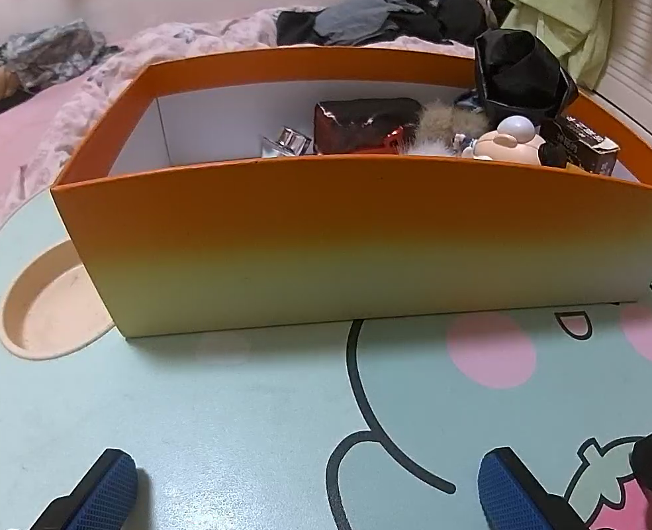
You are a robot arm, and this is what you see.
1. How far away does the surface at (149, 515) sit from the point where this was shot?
0.090 metres
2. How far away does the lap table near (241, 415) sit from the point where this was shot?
0.116 metres
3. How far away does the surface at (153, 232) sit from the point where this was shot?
0.103 metres
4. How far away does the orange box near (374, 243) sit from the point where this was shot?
0.115 metres
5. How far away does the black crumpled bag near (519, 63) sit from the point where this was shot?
0.140 metres
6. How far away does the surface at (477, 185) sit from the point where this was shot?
0.102 metres
